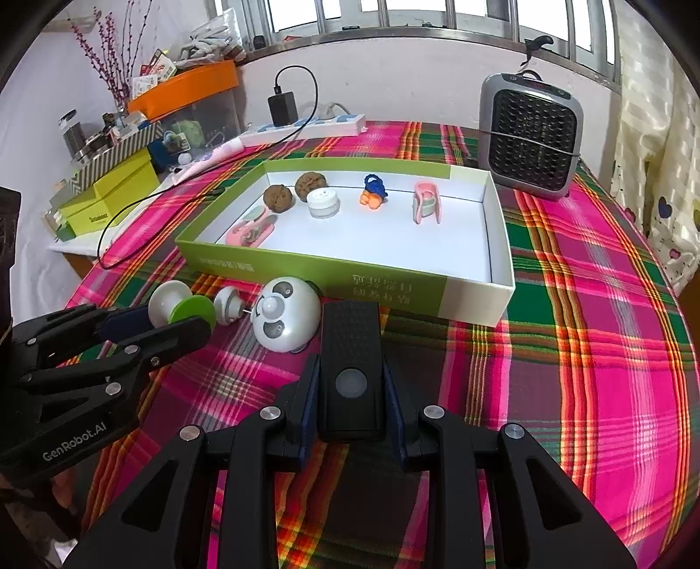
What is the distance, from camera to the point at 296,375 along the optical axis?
0.141 metres

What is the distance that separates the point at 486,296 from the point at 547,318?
0.201 ft

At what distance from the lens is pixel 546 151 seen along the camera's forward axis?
0.623 ft

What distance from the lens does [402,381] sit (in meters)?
0.097

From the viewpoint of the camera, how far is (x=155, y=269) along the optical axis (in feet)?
0.740

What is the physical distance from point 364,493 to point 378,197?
0.725 feet

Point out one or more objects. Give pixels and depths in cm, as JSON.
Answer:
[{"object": "white panda toy", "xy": [286, 320], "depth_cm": 14.3}, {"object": "black remote", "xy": [350, 363], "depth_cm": 11.0}, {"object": "orange-lidded bin", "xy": [187, 92], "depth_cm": 36.0}, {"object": "small white knob", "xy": [227, 305], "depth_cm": 15.4}, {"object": "grey heater", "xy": [532, 136], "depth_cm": 18.8}, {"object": "spool", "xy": [183, 309], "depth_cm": 12.4}]

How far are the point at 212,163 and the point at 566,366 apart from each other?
54.5 centimetres

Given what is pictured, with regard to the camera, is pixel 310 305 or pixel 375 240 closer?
pixel 310 305

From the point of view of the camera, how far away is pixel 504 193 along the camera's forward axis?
0.240 meters

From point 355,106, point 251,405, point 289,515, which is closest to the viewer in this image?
point 289,515

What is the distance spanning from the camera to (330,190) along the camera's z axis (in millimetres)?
229

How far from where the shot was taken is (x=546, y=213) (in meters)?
0.211

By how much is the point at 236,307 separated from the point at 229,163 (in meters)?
0.362

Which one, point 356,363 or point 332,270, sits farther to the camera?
point 332,270

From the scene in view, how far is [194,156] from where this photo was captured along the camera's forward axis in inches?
19.13

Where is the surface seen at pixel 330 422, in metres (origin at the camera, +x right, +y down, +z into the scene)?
(-0.007, 0.051, 0.098)

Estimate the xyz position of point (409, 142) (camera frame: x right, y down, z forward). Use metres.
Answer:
(0.094, -0.234, 0.362)
